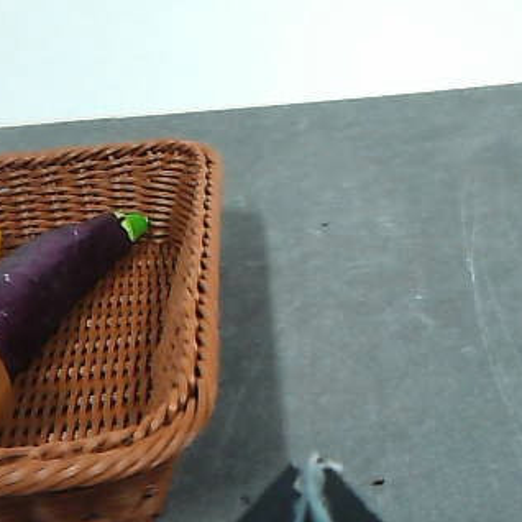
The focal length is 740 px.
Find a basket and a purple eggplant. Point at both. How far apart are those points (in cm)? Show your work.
Basket: at (115, 396), depth ~ 32.9 cm
Purple eggplant: at (13, 306), depth ~ 32.4 cm
Difference across the image ~ 5.8 cm
Depth difference = 32.9 - 32.4 = 0.5 cm
Distance = sqrt(difference across the image**2 + depth difference**2) = sqrt(5.8**2 + 0.5**2) = 5.8 cm
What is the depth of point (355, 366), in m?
0.357
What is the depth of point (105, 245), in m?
0.401
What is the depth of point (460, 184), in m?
0.530
